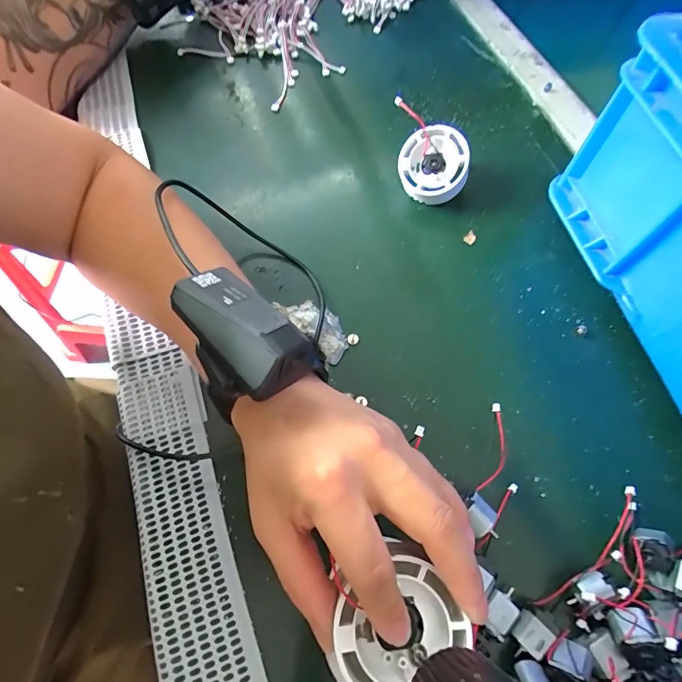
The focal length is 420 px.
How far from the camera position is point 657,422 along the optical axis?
0.275 meters

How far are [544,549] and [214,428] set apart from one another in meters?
0.220

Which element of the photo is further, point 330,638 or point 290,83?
point 290,83

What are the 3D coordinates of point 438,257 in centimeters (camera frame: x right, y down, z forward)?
(7.9, -6.7, 33.6)

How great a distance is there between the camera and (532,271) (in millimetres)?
327

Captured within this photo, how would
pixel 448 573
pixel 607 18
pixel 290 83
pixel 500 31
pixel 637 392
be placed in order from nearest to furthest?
pixel 448 573 → pixel 637 392 → pixel 290 83 → pixel 500 31 → pixel 607 18

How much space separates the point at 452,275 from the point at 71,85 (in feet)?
1.314

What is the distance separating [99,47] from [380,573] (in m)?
0.485

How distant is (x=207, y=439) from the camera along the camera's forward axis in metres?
0.276

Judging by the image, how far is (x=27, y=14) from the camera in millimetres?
339

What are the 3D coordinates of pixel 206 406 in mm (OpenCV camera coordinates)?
(-92, 45, 285)

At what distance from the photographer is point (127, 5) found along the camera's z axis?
383mm

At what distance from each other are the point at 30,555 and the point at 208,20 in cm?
51.6

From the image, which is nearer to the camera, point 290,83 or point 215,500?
point 215,500

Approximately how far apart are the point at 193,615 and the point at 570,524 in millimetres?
230

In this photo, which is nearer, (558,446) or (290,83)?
(558,446)

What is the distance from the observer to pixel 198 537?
25.1 cm

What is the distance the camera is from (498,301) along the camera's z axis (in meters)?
0.319

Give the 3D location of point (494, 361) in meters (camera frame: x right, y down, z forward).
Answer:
(0.112, 0.015, 0.303)

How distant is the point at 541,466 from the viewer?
270mm

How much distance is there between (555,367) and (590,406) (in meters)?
0.033

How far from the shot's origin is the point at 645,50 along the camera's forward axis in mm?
232

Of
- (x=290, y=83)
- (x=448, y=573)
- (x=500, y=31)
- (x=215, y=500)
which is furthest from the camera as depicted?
(x=500, y=31)
